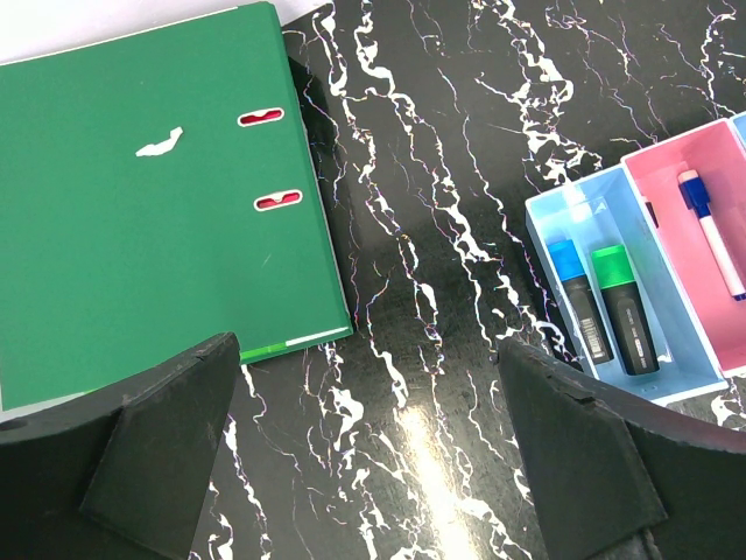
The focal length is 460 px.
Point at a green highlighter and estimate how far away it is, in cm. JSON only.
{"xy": [614, 277], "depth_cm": 36.8}
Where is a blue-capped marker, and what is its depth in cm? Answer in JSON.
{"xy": [563, 253], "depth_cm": 38.3}
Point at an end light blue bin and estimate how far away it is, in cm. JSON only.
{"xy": [599, 212], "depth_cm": 39.2}
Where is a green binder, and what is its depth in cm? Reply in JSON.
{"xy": [141, 256], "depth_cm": 37.6}
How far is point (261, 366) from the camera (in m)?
0.455
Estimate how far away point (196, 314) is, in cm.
36.5
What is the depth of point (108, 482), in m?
0.077
